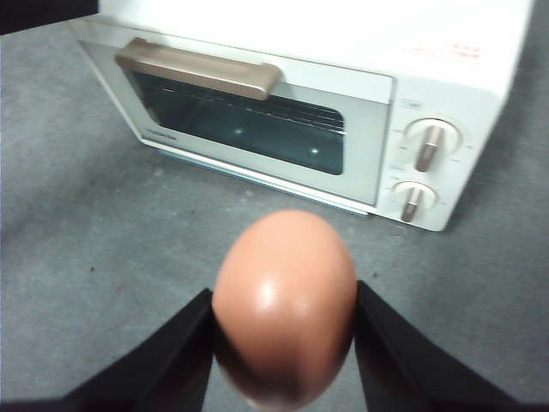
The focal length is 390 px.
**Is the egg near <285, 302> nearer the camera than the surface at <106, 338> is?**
Yes

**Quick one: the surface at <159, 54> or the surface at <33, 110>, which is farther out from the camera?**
surface at <33, 110>

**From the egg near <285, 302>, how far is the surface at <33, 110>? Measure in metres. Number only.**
0.633

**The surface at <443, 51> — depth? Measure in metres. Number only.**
0.240

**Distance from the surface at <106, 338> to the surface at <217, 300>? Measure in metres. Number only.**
0.335

